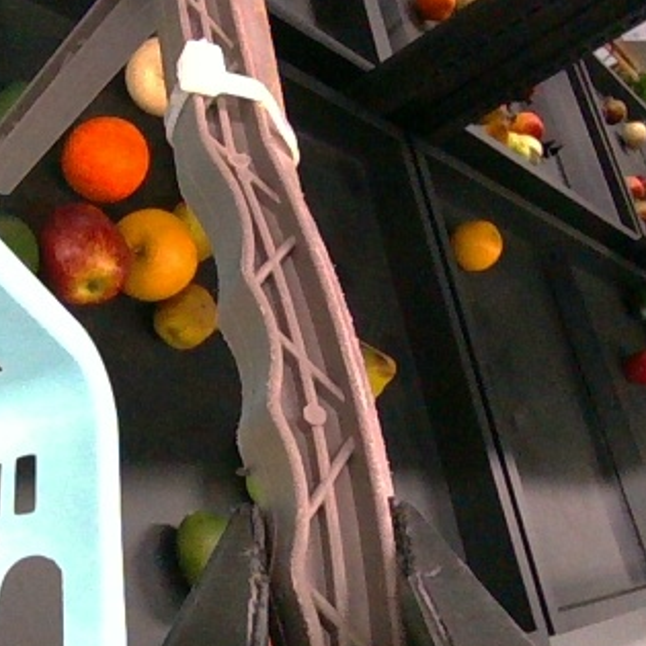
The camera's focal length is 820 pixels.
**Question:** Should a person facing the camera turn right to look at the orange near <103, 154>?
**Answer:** yes

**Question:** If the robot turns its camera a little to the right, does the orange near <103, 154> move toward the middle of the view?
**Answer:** no

